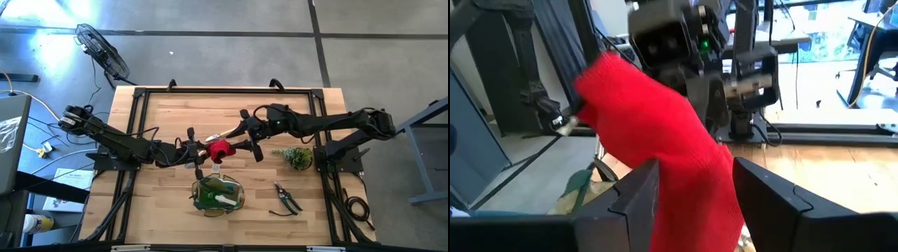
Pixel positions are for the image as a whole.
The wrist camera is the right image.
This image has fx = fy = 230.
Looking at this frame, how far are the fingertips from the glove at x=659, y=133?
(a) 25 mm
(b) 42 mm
a

